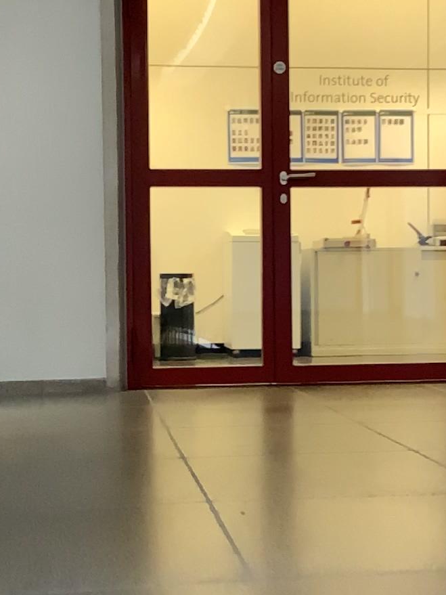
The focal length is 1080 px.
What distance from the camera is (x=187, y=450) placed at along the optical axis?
10.7 feet

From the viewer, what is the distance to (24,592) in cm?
184

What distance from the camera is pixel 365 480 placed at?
279 centimetres

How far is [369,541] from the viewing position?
2.15 meters

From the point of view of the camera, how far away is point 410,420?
399 centimetres
